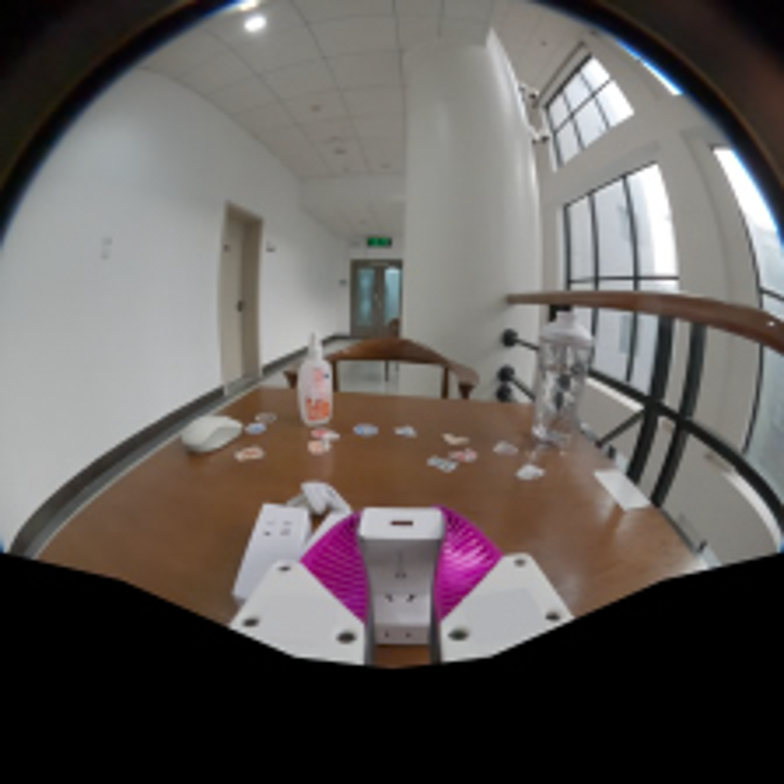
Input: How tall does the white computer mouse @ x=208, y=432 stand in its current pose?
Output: 0.036m
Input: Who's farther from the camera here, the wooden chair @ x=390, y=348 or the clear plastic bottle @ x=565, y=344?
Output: The wooden chair
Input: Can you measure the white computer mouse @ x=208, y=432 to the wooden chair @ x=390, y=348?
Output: 0.865m
